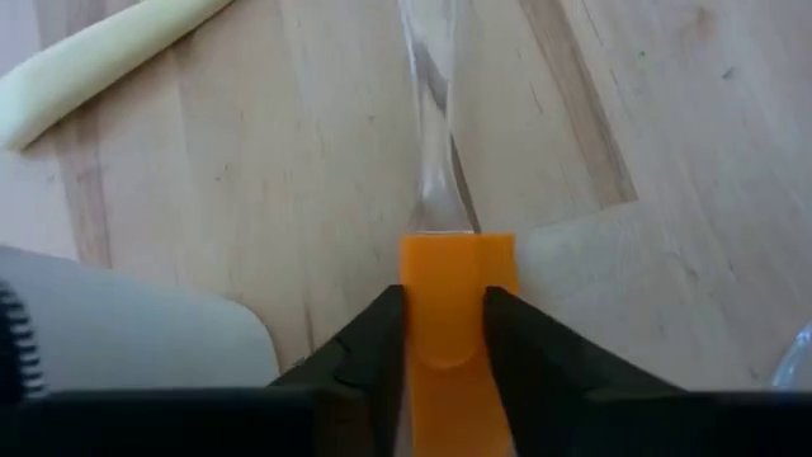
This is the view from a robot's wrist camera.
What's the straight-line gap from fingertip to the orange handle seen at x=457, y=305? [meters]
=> 0.014
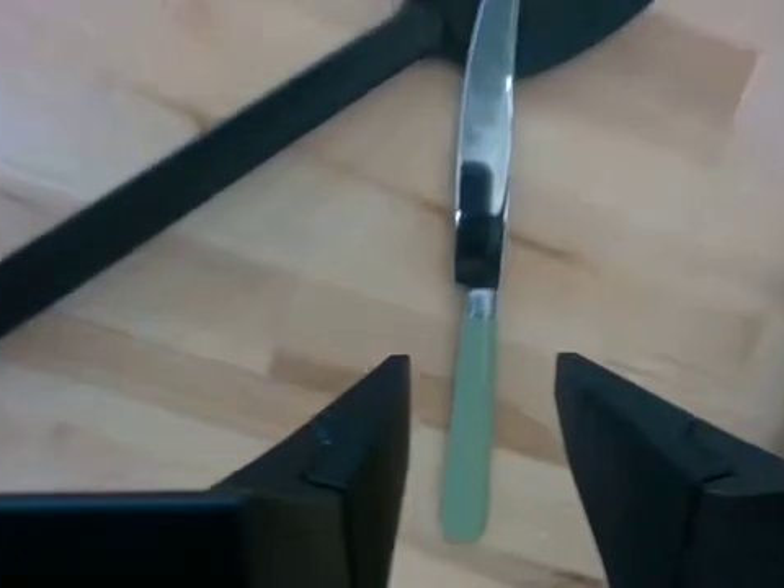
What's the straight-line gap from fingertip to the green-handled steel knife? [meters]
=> 0.095
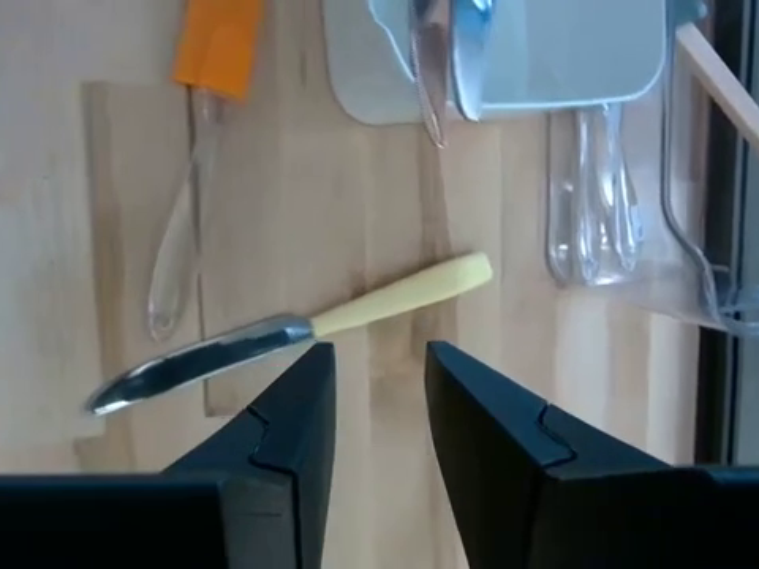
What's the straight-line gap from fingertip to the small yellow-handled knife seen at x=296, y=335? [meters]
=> 0.153
